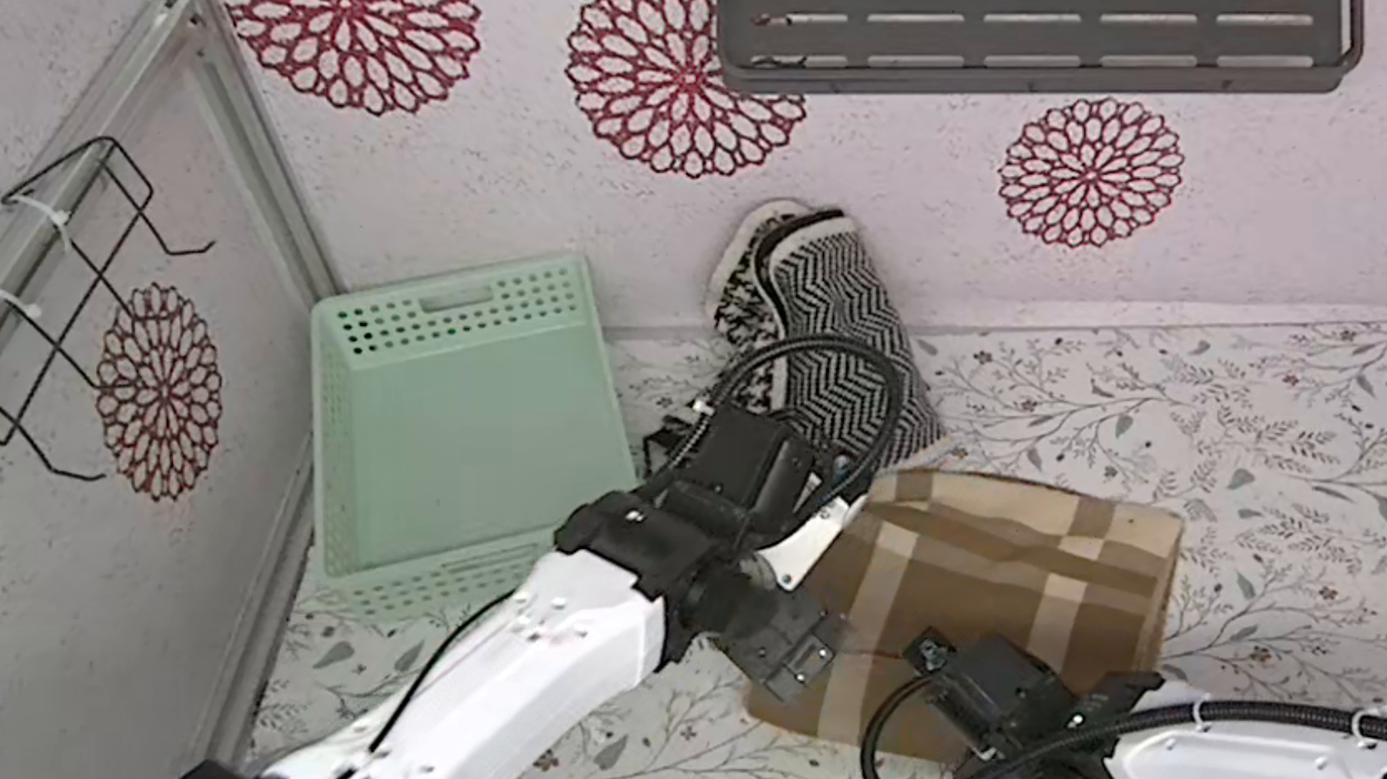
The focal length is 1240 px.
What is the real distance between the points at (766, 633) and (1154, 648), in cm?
37.8
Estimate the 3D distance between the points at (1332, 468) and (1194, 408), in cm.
13.7
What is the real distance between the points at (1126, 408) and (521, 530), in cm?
56.7
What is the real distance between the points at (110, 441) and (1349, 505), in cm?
101.1
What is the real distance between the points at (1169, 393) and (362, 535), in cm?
75.8
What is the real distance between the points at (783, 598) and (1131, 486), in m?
0.452
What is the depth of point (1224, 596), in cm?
104.7
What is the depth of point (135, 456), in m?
0.942
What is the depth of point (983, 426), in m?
1.171
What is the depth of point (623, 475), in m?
1.026
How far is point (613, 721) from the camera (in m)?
0.972
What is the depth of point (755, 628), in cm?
74.1
